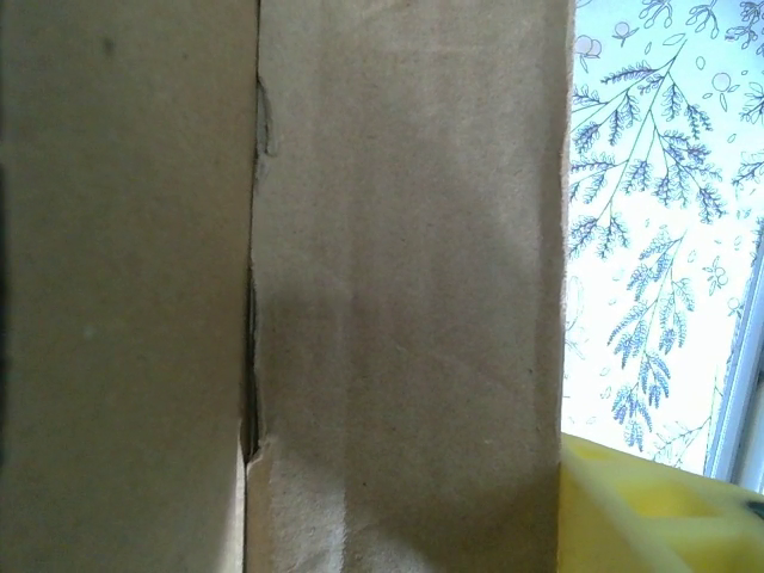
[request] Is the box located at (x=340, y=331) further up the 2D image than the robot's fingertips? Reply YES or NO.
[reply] YES
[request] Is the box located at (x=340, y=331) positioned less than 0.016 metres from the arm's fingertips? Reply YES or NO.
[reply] NO
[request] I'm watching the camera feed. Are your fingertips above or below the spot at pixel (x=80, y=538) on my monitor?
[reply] above
